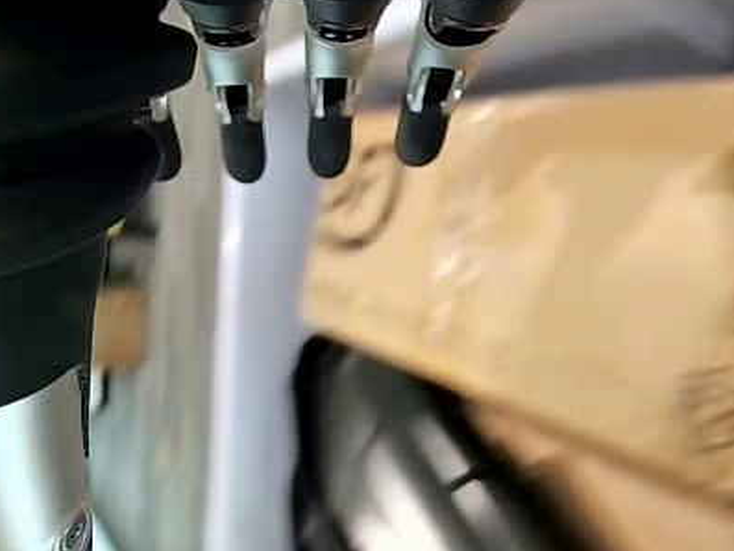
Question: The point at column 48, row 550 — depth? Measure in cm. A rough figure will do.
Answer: About 8cm from the camera.

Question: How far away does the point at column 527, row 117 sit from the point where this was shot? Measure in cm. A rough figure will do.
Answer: Looks like 26cm.

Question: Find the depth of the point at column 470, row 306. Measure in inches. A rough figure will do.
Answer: The camera is 11in from the point at column 470, row 306.

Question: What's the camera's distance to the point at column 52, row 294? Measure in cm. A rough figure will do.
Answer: The point at column 52, row 294 sits about 6cm away.

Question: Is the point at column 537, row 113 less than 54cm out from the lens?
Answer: yes

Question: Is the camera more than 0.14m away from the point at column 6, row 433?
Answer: no

